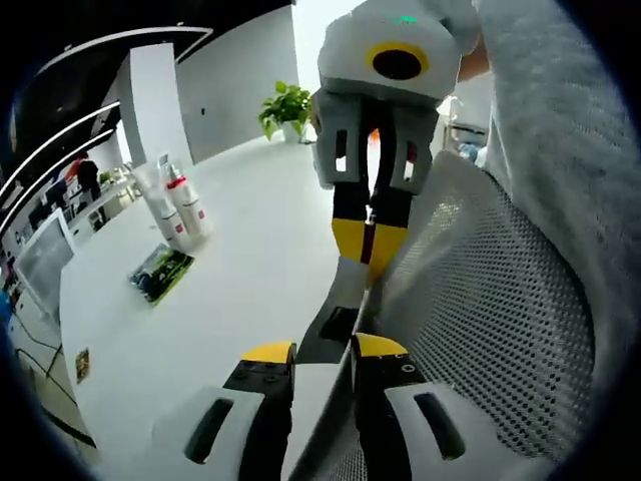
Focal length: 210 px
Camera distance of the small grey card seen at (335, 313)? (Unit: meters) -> about 0.118 meters
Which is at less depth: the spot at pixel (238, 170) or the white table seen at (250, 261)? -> the white table seen at (250, 261)
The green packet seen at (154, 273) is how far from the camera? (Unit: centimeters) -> about 29.4 centimeters
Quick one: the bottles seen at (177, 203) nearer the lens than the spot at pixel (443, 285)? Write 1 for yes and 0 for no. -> 0
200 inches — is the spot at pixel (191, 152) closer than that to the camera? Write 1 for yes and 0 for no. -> 1
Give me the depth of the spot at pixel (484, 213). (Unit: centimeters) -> about 13.3 centimeters
